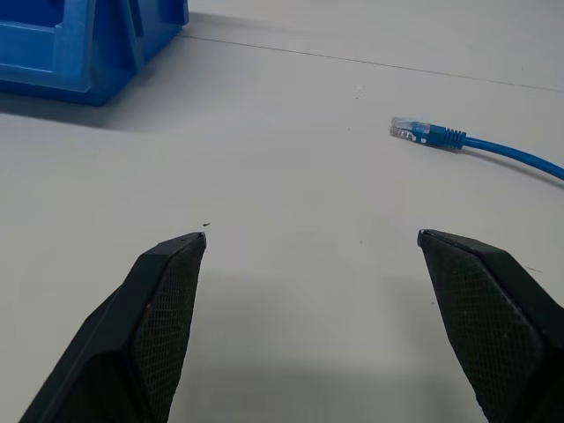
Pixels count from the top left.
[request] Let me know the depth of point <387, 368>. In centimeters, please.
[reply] 10.6 cm
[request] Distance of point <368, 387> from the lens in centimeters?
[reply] 10.3 cm
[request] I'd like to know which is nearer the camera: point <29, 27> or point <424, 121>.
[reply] Point <29, 27>
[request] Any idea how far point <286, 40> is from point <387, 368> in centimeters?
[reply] 25.8 cm
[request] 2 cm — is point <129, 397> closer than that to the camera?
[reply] No
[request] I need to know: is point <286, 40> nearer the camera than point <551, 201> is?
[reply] No
